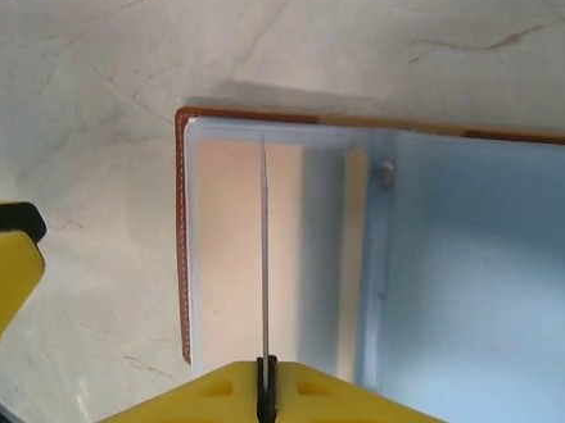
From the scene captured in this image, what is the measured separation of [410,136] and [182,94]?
0.285ft

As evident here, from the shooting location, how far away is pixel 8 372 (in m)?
0.327

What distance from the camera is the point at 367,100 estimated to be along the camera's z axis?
143 mm

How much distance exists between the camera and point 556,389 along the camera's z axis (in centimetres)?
13.1

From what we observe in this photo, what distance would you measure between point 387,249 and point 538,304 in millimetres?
39

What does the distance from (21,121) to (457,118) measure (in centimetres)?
21.6

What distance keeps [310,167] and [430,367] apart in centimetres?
6.6

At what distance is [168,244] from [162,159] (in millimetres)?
35

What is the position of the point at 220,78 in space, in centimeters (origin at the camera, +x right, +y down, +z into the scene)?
(-2.1, -4.6, 17.1)

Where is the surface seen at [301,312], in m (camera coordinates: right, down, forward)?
(0.006, 0.031, 0.157)

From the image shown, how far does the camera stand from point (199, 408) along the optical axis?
7.2cm

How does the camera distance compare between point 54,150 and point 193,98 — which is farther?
point 54,150

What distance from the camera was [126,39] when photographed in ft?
0.634

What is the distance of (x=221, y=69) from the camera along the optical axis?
17.0 cm

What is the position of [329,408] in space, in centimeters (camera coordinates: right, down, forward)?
(0.7, 2.8, 7.2)

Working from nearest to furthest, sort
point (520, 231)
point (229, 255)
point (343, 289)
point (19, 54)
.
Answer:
point (520, 231) → point (343, 289) → point (229, 255) → point (19, 54)

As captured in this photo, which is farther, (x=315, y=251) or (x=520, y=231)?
(x=315, y=251)

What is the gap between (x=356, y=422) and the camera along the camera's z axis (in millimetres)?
71

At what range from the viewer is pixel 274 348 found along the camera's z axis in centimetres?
16.9

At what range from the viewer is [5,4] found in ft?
0.771

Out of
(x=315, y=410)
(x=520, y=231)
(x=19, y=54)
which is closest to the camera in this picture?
(x=315, y=410)

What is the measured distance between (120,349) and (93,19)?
0.501 ft

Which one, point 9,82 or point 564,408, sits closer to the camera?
point 564,408
